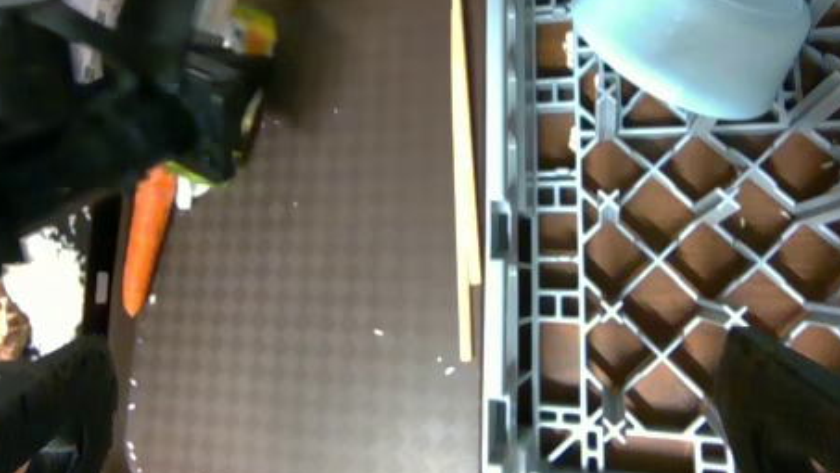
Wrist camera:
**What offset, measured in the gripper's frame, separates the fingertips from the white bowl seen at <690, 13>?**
4.9 inches right, then 0.8 inches up, then 7.9 inches forward

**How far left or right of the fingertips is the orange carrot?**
8.1 inches left

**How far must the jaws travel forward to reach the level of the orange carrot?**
12.5 inches

